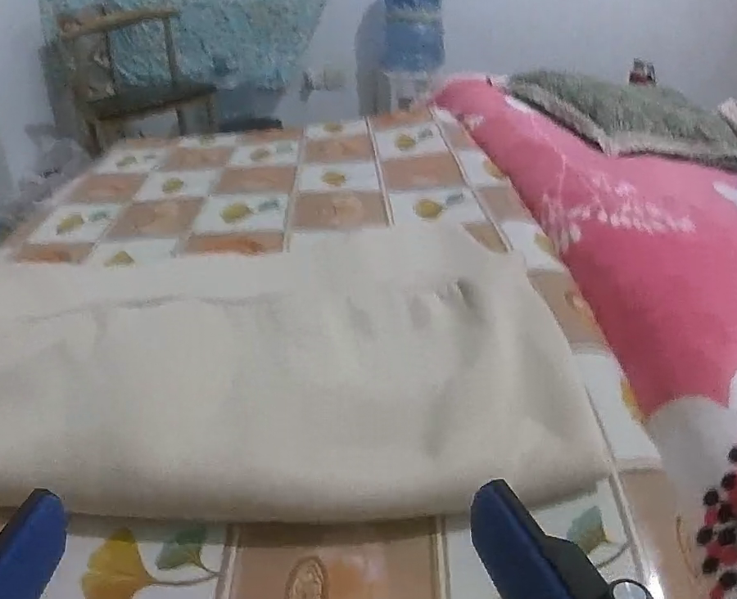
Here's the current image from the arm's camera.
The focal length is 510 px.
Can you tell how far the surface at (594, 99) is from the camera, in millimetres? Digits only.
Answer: 688
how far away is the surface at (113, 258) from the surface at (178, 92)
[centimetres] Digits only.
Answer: 129.5
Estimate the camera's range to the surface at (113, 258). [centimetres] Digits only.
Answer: 43.9
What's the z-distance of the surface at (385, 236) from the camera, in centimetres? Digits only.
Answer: 38.3
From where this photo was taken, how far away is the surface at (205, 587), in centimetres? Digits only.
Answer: 19.5
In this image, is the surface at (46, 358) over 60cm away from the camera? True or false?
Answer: false
